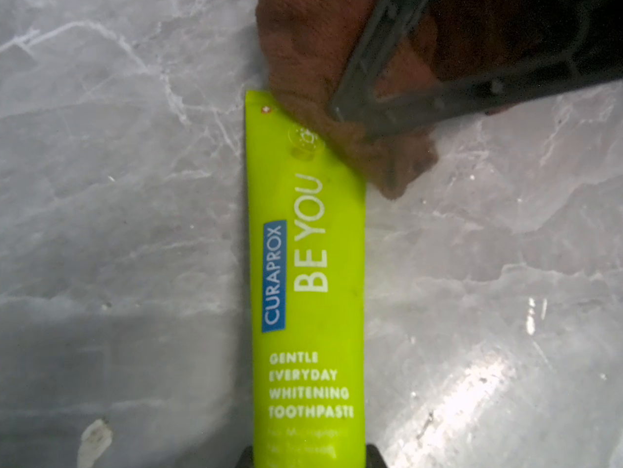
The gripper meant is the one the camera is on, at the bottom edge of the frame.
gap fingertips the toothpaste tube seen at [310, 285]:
4.8 centimeters.
